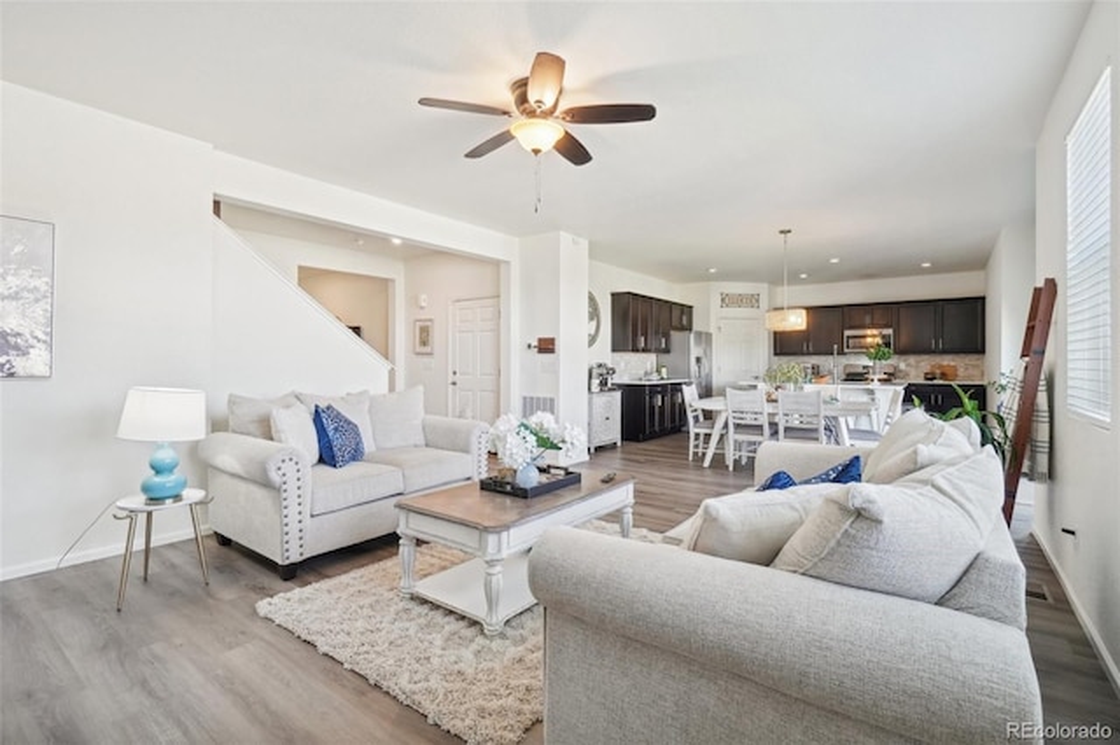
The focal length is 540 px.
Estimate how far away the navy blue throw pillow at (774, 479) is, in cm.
169.3
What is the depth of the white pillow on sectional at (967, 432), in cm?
233.6
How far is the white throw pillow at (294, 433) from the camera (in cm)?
326.8
